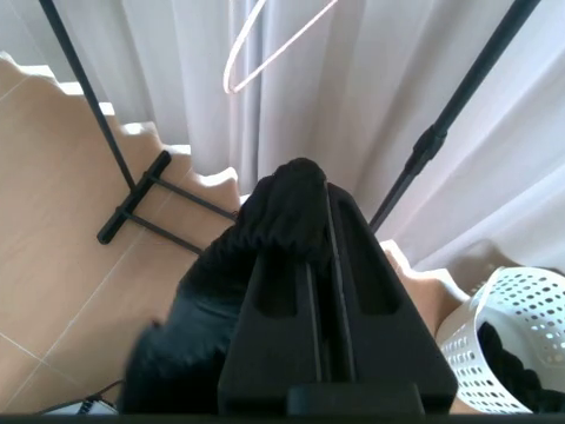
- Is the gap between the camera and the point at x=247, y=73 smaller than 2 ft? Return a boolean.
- false
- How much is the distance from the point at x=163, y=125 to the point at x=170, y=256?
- 1.5 ft
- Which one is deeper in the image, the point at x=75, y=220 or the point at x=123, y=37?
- the point at x=75, y=220
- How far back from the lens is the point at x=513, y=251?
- 3.3 ft
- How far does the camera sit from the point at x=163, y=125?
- 4.4 ft
